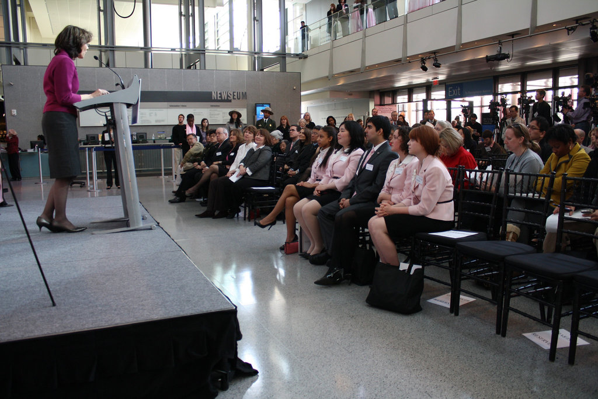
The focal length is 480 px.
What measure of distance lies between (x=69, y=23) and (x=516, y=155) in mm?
18176

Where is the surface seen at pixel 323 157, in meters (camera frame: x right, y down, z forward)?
(0.23, -0.40, 4.59)

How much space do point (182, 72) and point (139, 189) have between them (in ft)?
16.1

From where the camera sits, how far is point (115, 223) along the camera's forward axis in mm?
3646

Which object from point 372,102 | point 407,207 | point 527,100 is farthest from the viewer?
point 372,102

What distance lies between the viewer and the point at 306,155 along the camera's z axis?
549cm

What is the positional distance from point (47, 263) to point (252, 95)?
39.4 feet

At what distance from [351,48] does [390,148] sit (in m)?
11.1

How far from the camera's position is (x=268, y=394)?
1.95m

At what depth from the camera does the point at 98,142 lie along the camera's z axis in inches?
376

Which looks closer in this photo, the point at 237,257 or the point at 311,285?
the point at 311,285

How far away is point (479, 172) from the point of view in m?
3.38

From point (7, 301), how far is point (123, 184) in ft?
4.76

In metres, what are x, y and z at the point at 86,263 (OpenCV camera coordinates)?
(-1.09, 0.33, 2.48)

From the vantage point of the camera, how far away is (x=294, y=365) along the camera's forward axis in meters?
2.21

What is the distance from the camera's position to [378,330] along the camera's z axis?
261 centimetres

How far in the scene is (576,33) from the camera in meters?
8.96

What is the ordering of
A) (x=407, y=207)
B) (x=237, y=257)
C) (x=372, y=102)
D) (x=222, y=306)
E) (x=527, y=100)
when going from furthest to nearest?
1. (x=372, y=102)
2. (x=527, y=100)
3. (x=237, y=257)
4. (x=407, y=207)
5. (x=222, y=306)

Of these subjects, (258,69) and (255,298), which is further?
(258,69)

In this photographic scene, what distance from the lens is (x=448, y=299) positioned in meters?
3.06

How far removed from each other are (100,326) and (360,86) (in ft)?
53.7

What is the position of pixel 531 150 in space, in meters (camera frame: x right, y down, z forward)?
(1.79, -0.38, 3.70)
